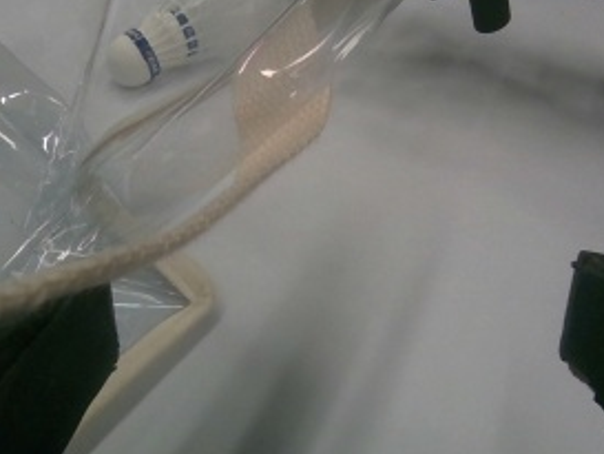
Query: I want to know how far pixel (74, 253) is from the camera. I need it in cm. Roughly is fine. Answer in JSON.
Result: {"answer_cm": 17}
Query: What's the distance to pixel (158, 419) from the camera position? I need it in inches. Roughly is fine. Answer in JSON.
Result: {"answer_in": 6}
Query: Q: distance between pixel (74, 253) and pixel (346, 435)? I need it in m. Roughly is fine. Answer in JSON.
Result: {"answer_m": 0.12}
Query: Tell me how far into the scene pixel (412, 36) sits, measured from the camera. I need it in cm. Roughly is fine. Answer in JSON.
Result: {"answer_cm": 36}
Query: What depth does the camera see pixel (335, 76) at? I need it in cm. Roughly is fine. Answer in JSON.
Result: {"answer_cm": 30}
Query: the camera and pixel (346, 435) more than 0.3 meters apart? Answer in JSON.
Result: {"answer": false}
